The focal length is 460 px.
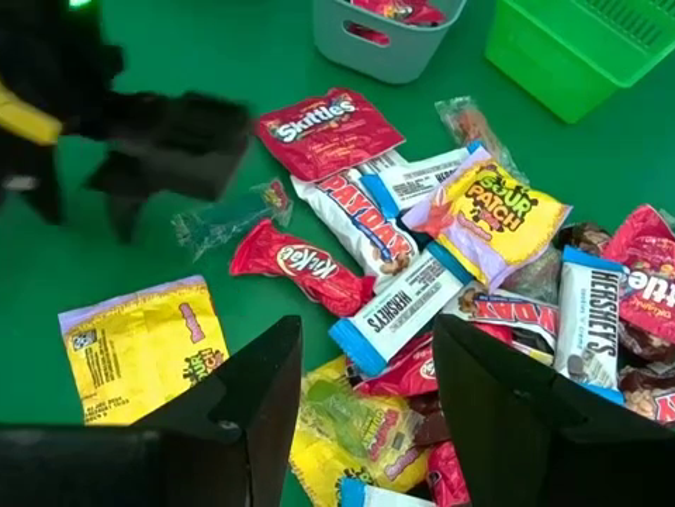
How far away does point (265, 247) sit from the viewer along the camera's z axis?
26.1 centimetres

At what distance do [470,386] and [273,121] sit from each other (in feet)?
0.875

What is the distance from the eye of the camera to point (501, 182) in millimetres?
289

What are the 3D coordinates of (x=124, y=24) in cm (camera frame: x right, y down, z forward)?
(-16.2, -17.4, 33.5)

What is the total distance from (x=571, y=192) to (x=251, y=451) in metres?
0.326

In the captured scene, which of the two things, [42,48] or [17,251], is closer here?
[42,48]

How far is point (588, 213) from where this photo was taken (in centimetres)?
32.3

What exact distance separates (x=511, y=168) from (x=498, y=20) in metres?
0.110

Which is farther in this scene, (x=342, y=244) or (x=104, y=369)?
(x=342, y=244)

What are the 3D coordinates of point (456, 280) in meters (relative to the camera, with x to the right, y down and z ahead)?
(0.069, 0.016, 0.269)

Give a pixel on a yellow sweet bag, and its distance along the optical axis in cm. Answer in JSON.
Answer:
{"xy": [144, 354], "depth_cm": 23.2}

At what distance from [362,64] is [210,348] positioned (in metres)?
0.228

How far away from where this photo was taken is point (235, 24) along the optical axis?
35.1cm

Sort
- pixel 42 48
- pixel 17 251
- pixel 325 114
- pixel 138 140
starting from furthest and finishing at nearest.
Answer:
pixel 325 114
pixel 17 251
pixel 138 140
pixel 42 48

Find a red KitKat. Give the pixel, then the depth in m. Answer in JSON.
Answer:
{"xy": [303, 268], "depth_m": 0.256}

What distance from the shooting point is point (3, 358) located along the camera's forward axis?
8.95 inches

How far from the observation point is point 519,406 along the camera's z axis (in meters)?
0.066

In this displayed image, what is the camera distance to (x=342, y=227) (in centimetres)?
27.4

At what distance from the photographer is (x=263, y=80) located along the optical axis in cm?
33.2
